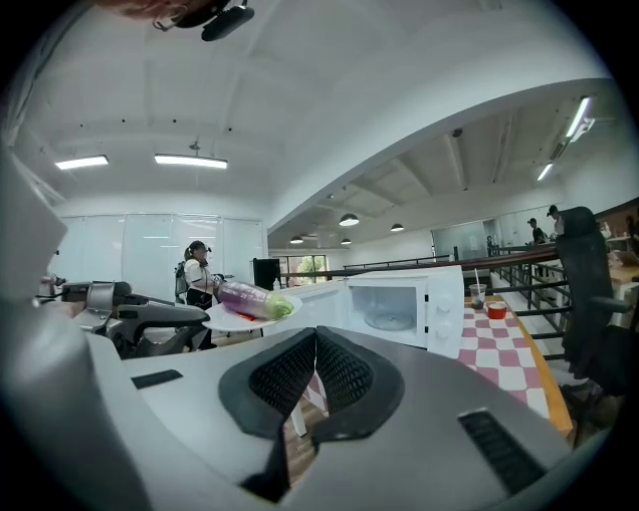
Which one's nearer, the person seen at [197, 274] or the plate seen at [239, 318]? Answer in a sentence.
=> The plate sits closer.
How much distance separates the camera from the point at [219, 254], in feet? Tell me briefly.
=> Close to 10.0ft.
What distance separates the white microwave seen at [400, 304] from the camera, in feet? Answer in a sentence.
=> I'd say 1.9ft.
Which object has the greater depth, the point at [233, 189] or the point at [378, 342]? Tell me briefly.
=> Looks like the point at [233, 189].
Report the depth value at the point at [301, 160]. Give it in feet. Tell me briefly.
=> About 8.1ft from the camera.
